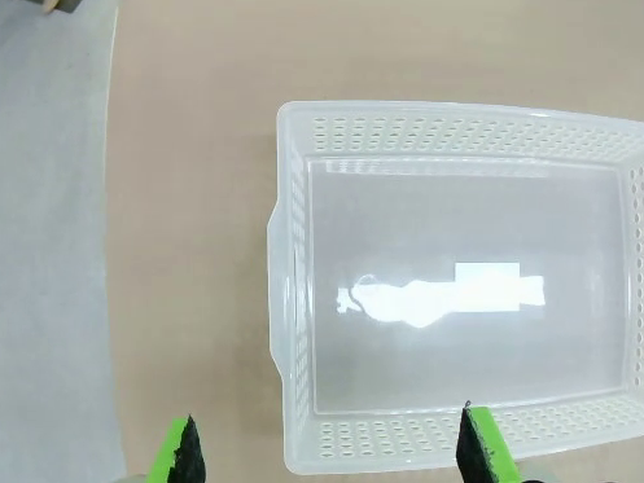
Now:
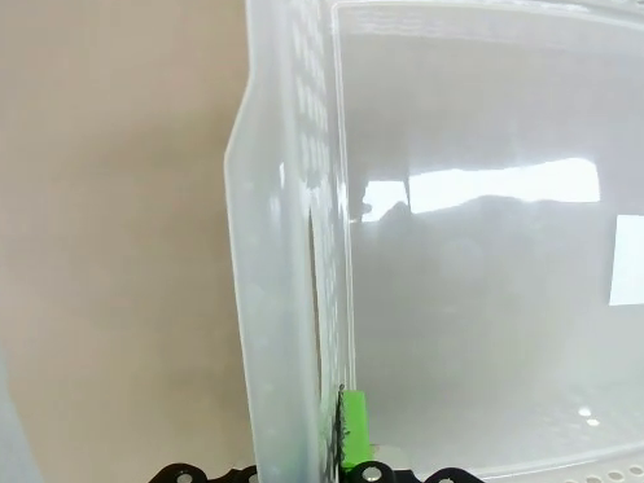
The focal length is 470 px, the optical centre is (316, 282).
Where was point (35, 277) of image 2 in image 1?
[151, 278]
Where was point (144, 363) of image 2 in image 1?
[214, 332]
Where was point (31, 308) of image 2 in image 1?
[144, 297]
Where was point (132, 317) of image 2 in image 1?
[212, 305]
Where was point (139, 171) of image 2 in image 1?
[227, 226]
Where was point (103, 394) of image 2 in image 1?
[183, 352]
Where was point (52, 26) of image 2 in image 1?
[180, 138]
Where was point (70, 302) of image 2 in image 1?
[173, 294]
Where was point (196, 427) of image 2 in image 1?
[239, 373]
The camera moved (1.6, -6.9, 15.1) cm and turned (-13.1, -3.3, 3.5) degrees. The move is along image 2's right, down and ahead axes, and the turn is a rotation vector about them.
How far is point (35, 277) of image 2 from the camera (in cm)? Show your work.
Same point in image 1: (151, 278)
Lens distortion: too large to triangulate
Estimated depth ~ 17.5 cm
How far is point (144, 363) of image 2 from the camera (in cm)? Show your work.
Same point in image 1: (214, 332)
Lens distortion: too large to triangulate
Estimated depth ~ 18.0 cm
